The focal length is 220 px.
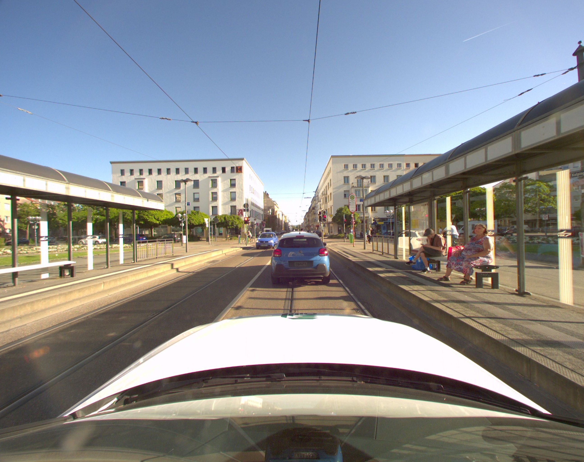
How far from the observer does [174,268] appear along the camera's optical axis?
8574 mm

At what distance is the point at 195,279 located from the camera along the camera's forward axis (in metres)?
7.24

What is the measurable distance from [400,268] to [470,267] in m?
2.06

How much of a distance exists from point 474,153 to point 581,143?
138 cm

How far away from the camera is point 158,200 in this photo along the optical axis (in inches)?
357

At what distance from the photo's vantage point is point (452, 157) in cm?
396

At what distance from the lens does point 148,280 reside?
693cm

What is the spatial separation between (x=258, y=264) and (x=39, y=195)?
7153 mm

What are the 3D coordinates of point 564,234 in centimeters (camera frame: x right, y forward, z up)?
(429, 349, -7)

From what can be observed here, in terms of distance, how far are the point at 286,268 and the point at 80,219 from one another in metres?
51.9

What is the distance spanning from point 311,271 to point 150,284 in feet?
16.0

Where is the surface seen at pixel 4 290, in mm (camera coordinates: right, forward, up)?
(-6771, 5069, -1383)

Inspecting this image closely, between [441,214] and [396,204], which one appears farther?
[441,214]

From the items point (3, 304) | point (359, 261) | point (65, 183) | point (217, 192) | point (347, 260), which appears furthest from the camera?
point (217, 192)

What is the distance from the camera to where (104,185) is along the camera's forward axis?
665 centimetres

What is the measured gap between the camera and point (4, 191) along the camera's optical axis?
5.31 meters

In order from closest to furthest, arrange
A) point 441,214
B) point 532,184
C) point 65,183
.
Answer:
point 65,183 → point 441,214 → point 532,184

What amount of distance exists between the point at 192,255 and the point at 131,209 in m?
3.55

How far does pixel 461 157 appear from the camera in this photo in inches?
148

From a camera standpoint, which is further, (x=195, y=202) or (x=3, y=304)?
(x=195, y=202)

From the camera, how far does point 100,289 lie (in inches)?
216

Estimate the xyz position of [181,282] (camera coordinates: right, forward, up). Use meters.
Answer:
(-3.52, 6.71, -1.61)

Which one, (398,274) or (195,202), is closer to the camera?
(398,274)
